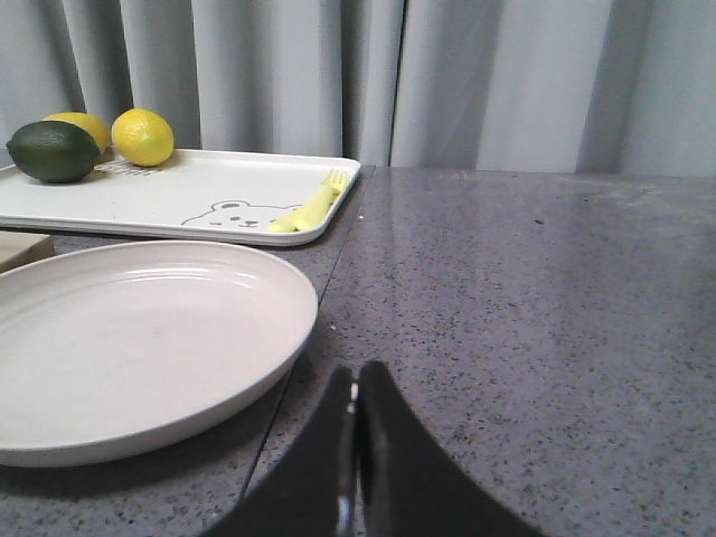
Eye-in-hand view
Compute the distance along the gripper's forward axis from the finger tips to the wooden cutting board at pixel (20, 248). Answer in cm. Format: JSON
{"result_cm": 27.0}
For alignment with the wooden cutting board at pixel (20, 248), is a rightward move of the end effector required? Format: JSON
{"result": false}
